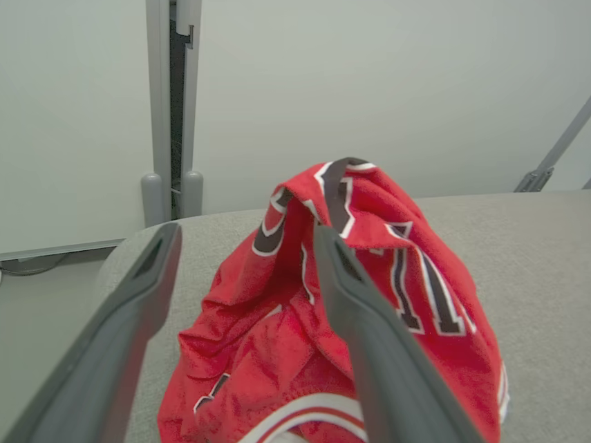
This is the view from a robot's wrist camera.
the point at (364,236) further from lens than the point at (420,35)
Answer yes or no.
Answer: No.
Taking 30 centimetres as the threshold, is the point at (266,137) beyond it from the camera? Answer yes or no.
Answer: Yes.
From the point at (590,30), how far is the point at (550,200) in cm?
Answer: Approx. 48.4 centimetres.
